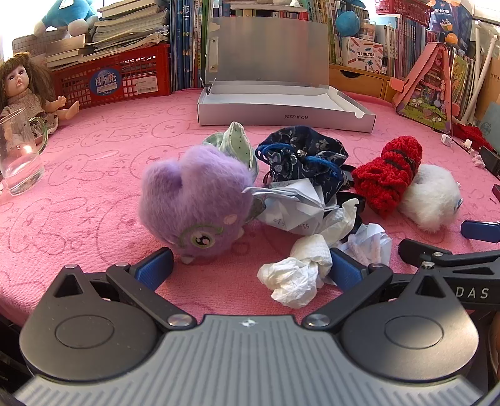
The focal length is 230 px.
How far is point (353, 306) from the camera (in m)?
0.065
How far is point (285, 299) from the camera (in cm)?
10.9
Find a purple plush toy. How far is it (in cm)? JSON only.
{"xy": [194, 200], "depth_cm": 13.0}
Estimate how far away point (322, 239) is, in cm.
13.3
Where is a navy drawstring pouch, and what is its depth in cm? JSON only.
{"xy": [300, 156], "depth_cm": 14.3}
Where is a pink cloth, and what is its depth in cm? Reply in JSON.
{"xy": [94, 175], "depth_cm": 23.2}
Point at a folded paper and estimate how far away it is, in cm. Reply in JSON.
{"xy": [291, 206], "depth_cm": 13.7}
